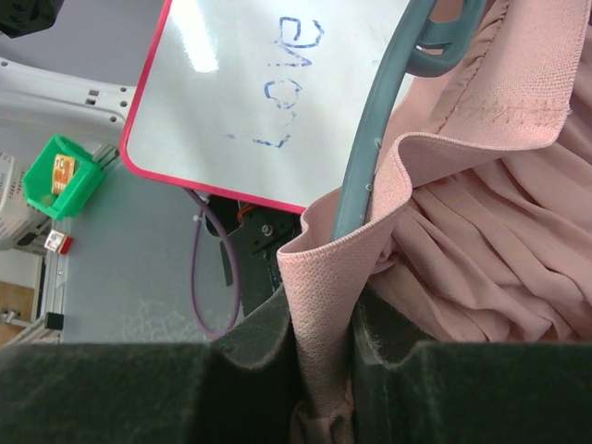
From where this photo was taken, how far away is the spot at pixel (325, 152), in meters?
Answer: Around 0.324 meters.
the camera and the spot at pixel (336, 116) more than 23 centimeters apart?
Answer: Yes.
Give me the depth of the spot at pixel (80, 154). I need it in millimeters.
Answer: Around 788 millimeters.
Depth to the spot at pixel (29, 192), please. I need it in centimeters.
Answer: Around 80.7 centimeters.
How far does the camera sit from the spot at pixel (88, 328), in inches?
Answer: Around 25.8 inches.
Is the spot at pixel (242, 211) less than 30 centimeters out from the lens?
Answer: No.
